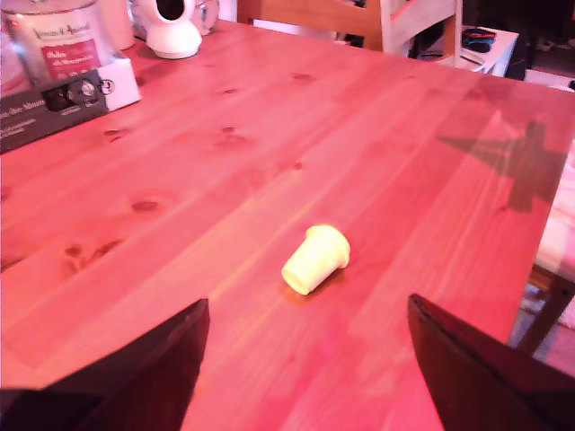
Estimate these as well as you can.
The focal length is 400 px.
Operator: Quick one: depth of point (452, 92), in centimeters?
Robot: Approximately 53.6 cm
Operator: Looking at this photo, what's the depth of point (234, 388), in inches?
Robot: Approximately 9.1 in
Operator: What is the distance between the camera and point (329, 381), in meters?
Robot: Approximately 0.233 m
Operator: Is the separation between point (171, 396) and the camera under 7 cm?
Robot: No
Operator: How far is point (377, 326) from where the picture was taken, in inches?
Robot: Approximately 10.3 in
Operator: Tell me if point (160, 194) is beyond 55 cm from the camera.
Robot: No
